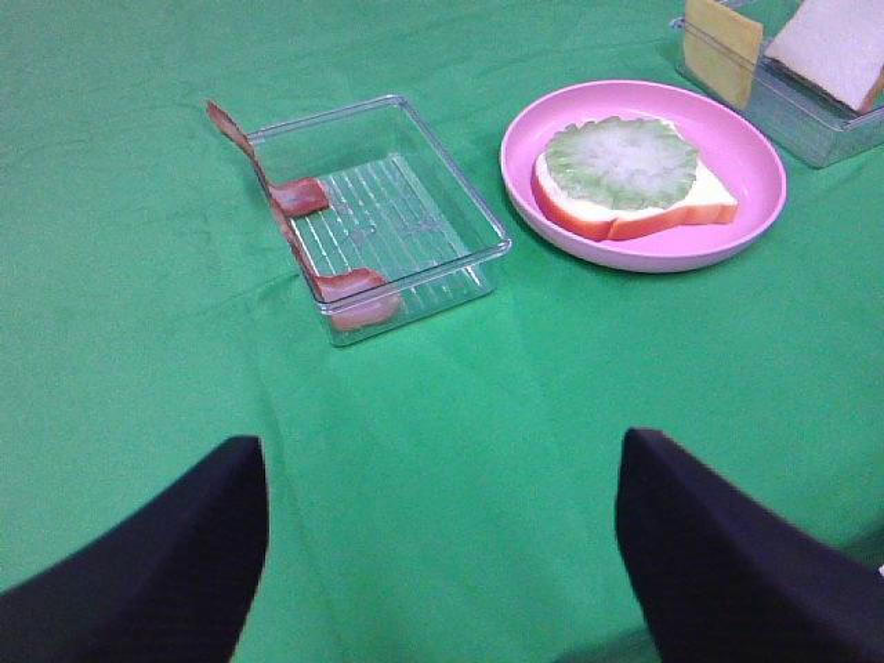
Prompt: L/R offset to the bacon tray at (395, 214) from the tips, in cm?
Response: 2.8 cm to the left

